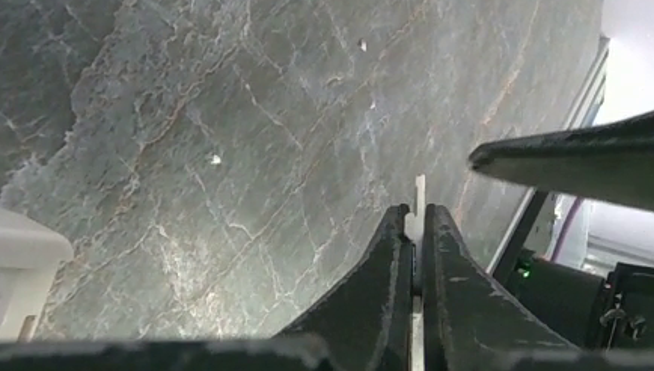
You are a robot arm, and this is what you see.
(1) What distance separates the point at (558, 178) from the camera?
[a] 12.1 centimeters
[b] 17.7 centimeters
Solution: b
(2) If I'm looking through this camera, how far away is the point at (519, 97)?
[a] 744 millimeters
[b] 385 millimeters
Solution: b
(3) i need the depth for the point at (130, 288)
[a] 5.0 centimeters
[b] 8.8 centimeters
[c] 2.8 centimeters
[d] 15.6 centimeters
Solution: d
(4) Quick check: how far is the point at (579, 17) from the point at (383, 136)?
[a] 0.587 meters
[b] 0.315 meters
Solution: b
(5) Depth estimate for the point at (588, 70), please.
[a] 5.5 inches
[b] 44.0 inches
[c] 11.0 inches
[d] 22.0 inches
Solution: d
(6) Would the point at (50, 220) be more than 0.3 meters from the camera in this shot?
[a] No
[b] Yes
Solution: a
